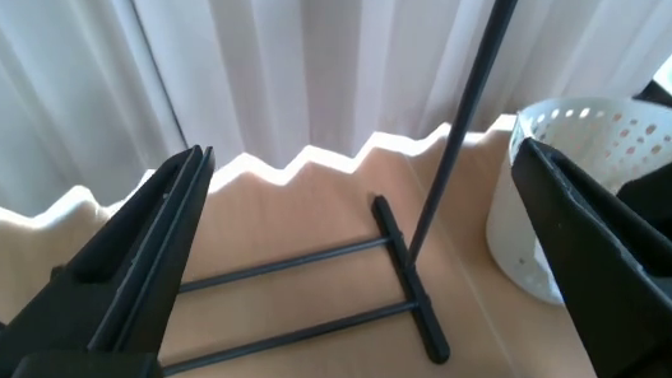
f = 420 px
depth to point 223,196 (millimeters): 1105
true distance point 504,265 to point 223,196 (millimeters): 712
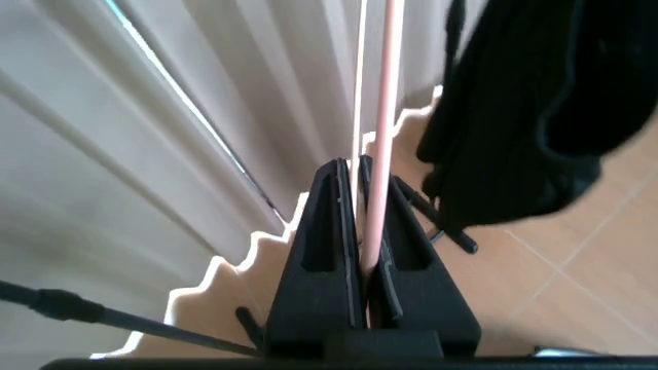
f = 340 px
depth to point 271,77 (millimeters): 912
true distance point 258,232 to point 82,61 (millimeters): 846
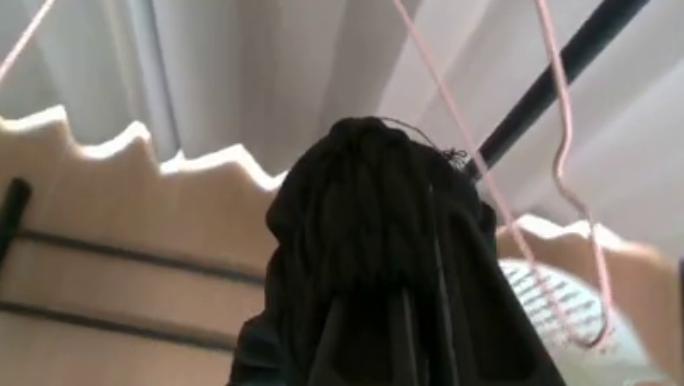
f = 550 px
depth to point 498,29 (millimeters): 890
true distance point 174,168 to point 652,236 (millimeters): 1230
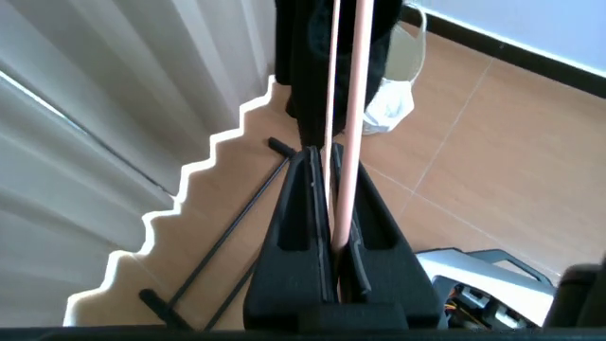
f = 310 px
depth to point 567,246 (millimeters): 1076
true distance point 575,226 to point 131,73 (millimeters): 1545
